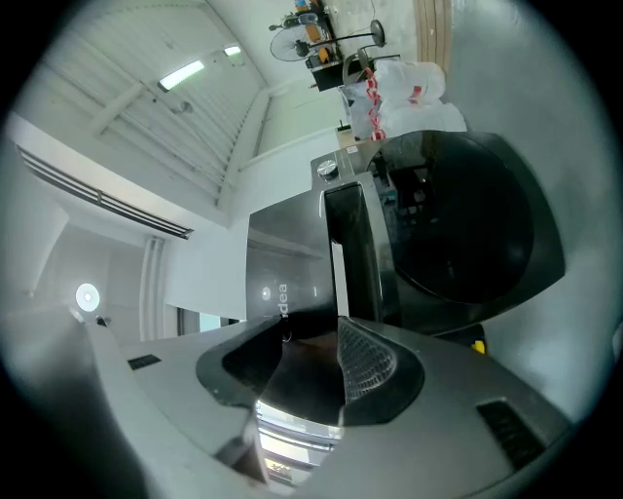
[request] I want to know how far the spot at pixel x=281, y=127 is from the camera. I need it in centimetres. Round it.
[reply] 261 cm
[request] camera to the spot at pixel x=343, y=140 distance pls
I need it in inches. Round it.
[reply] 62 in
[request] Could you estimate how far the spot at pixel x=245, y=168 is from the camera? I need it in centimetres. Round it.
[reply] 224 cm
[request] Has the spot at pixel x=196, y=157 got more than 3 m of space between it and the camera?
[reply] No
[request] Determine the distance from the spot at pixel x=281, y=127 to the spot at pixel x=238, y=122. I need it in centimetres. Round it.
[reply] 107 cm
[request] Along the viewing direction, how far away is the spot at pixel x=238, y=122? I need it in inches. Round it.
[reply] 102 in
